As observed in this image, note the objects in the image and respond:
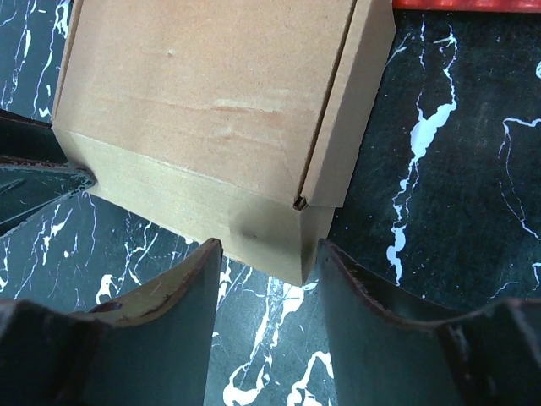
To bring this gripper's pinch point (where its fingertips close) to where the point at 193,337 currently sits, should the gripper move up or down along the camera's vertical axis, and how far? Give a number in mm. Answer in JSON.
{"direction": "down", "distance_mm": 18}

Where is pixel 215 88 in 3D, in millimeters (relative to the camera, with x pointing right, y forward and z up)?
(-26, 146, 52)

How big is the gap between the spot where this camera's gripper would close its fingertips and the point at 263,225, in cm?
1.3

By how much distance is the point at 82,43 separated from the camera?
0.194m

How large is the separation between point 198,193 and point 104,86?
8.8cm

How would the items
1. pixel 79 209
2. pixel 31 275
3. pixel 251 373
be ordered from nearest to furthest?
pixel 251 373, pixel 79 209, pixel 31 275

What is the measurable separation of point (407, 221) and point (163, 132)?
125 millimetres

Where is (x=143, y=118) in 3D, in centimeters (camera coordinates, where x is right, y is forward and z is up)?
(-6.6, 16.8, 4.5)

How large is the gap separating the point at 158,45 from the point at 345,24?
0.096m

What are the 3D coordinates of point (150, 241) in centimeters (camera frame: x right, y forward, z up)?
(-8.7, 23.4, -2.5)

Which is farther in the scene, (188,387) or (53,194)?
(53,194)

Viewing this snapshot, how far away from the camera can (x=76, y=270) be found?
0.893 feet

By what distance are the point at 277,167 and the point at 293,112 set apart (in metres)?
0.022

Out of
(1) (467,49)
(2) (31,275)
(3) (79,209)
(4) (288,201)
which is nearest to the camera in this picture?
(4) (288,201)

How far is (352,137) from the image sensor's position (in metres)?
0.152

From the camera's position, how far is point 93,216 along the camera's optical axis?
264mm

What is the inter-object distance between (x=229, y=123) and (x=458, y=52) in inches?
4.32

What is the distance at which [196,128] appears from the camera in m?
0.151

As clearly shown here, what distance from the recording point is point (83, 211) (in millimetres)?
270

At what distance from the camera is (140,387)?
6.3 centimetres

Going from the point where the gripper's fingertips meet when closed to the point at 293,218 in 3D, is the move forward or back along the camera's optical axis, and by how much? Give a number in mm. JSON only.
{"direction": "back", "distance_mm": 19}

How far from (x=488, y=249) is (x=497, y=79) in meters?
0.074

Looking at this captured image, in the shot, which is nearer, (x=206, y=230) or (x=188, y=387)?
(x=188, y=387)

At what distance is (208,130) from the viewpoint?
0.483 ft

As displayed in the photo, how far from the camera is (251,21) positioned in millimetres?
140

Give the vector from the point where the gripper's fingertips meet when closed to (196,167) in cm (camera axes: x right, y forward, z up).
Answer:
(-3.3, 0.1, 3.7)

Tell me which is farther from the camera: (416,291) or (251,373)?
(251,373)
